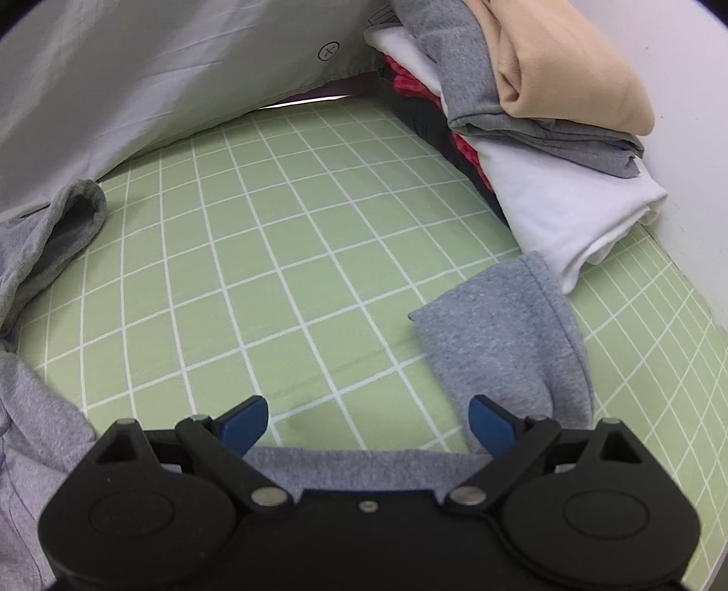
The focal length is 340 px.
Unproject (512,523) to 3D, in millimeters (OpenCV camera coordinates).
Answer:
(24, 35, 46)

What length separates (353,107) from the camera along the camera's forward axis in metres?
0.38

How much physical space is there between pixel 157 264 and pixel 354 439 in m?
0.18

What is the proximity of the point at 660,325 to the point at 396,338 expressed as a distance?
0.27 metres

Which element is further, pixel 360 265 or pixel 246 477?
pixel 360 265

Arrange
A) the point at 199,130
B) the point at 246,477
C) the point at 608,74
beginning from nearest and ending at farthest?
the point at 246,477, the point at 608,74, the point at 199,130

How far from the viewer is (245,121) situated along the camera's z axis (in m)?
0.34

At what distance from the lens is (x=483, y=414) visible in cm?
11.3

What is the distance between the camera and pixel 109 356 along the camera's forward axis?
0.549ft

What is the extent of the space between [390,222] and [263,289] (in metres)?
0.11

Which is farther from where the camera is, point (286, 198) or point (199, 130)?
point (199, 130)

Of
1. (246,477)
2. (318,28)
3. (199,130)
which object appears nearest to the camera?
(246,477)

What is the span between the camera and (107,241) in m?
0.22

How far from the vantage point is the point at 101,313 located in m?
0.18

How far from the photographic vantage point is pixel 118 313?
0.605 feet

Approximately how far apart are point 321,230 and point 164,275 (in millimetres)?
120

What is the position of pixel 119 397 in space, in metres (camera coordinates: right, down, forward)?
(-0.149, 0.049, 0.155)

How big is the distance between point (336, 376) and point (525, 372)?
0.11 meters

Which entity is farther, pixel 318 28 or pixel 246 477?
pixel 318 28

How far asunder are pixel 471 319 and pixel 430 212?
116 millimetres

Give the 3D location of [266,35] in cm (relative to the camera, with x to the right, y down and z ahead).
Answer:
(-10.1, -26.8, 23.0)

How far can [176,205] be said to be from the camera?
246 mm

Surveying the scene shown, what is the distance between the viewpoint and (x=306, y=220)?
247 millimetres
